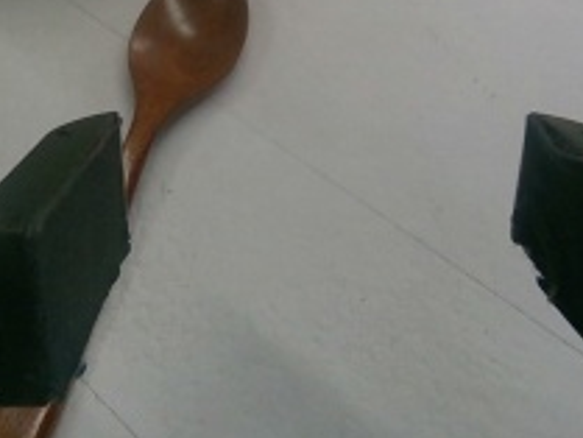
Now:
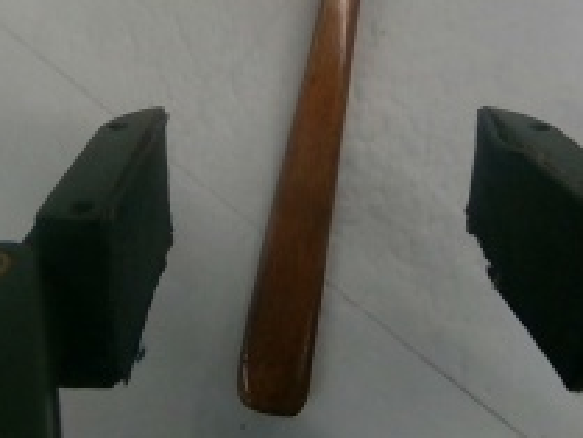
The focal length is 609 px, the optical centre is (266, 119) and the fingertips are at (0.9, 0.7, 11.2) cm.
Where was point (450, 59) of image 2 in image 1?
[218, 212]
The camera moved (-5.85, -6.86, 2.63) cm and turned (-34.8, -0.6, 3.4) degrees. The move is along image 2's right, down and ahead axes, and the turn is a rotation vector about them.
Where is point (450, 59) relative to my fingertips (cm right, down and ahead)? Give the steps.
Same point in image 1: (218, 212)
Lens distortion: small
Corrected for the turn = (218, 212) rotated by (34.8, 0.6, -3.4) degrees = (214, -176)
Disparity in x = 214 - 450 = -236 px
Pixels from centre = 214 - 266 = -52 px
Depth = (focal length · move right - pixels from centre · move ahead) / disparity = (609 · (-5.85) - (-52) · 2.63) / (-236) = (-3562.65 - (-136.76)) / (-236) = -3425.89 / (-236) = 14.5 cm
Right of the camera = (x - centre x) · depth / focal length = (450 - 266) · 14.5 / 609 = 4.4 cm
Down from the camera = (y - centre y) · depth / focal length = (59 - 119) · 14.5 / 609 = -1.4 cm
From the fingertips = (right, down, depth) - fingertips = (4.4, -1.4, 14.5) - (0.9, 0.7, 11.2) = (3.5, -2.1, 3.3) cm
Would the fingertips close on that exact spot? no
